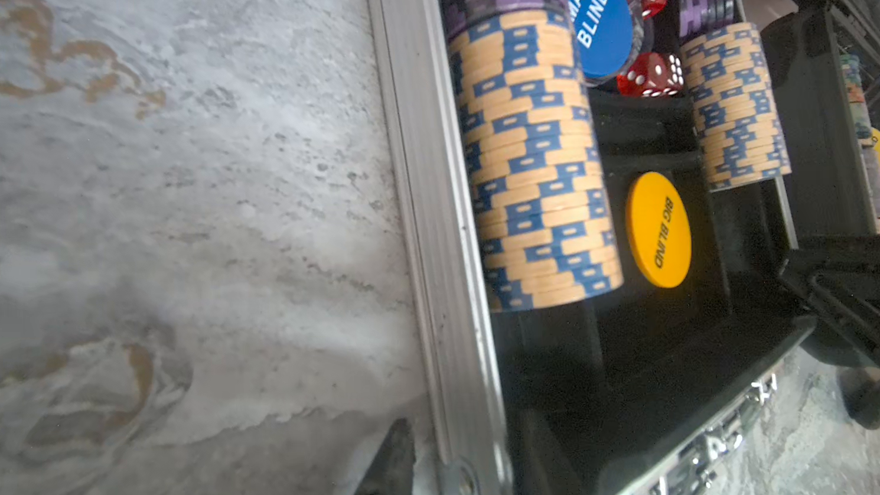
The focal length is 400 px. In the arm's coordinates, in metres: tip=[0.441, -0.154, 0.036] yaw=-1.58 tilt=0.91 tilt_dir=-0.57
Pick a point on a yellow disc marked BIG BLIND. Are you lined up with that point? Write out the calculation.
Yellow disc marked BIG BLIND: pixel (660, 237)
Where the gripper would land if lowered vertically: (467, 430)
Error right in the image ≈ 0.098 m
Error up in the image ≈ 0.055 m
Image right, in the arm's axes = (cos(yaw), sin(yaw)) = (cos(-1.58), sin(-1.58)) = (-0.009, -1.000)
Image up, in the arm's axes = (-sin(yaw), cos(yaw)) = (1.000, -0.009)
Move = error right * image right + error up * image up = 0.098 * (-0.009, -1.000) + 0.055 * (1.000, -0.009) = (0.054, -0.098) m
Goal = tip + move = (0.441, -0.154) + (0.054, -0.098) = (0.495, -0.252) m
Length of the move = sqrt(0.054^2 + (-0.098)^2) = 0.112 m
Lined up (within 0.02 m)? 0.112 >= 0.02, so no
